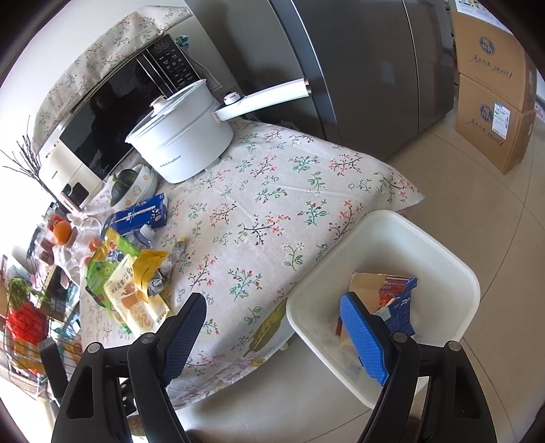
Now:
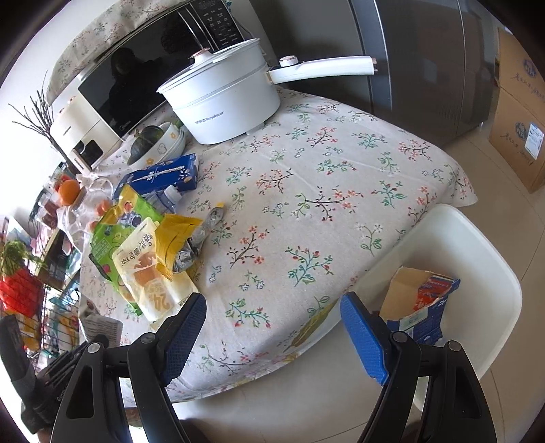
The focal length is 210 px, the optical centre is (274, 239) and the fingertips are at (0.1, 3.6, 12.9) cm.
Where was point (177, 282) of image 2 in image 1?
[154, 304]
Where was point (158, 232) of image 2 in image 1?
[134, 266]
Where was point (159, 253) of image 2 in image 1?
[136, 282]
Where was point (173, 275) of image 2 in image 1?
[149, 298]
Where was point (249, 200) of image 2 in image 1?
[204, 232]
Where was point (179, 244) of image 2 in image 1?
[150, 274]
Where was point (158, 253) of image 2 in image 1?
[136, 283]
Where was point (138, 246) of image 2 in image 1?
[123, 277]
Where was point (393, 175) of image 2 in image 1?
[320, 194]
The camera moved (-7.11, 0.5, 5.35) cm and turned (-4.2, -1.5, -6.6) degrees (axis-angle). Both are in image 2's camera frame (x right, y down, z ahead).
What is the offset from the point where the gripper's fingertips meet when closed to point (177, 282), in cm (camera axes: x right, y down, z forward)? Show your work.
Match in image 1: (154, 304)
Lens distortion: too large to triangulate
Depth by eye ≈ 24.4 cm
Right of the camera ≈ -12.3 cm
Down from the camera ≈ 5.4 cm
From the fingertips = (right, down, depth) - fingertips = (-12.3, 5.4, 24.4) - (0.1, 3.6, 12.9) = (-12.4, 1.8, 11.5) cm
Is that point where the fingertips would close? no
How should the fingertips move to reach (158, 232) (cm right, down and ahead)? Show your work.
Match in image 1: (134, 266)
Lens distortion: too large to triangulate
Depth by eye ≈ 22.6 cm
Right of the camera ≈ -14.0 cm
Down from the camera ≈ -0.9 cm
From the fingertips = (right, down, depth) - fingertips = (-14.0, -0.9, 22.6) - (0.1, 3.6, 12.9) = (-14.1, -4.5, 9.7) cm
Is that point where the fingertips would close? no
